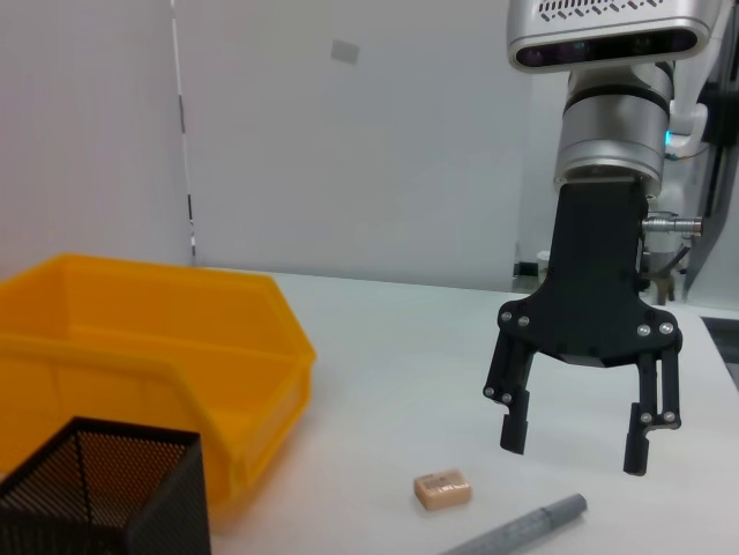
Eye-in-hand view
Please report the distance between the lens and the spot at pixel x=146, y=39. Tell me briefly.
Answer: Looking through the camera, the spot at pixel x=146, y=39 is about 75.6 centimetres away.
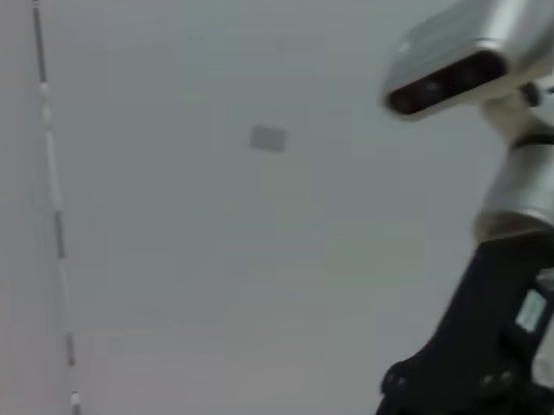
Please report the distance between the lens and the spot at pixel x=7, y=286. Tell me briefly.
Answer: Looking through the camera, the spot at pixel x=7, y=286 is about 76.8 centimetres away.
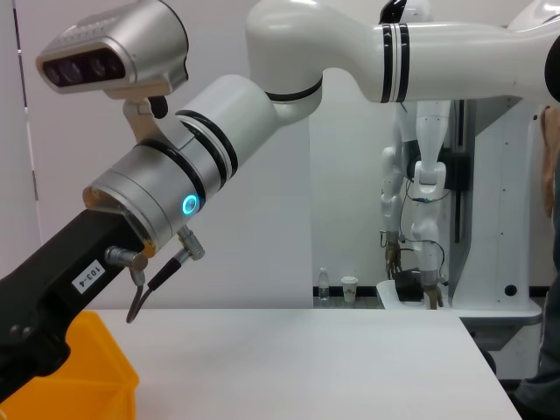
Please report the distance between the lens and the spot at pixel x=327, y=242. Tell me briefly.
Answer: Looking through the camera, the spot at pixel x=327, y=242 is about 278.8 centimetres away.
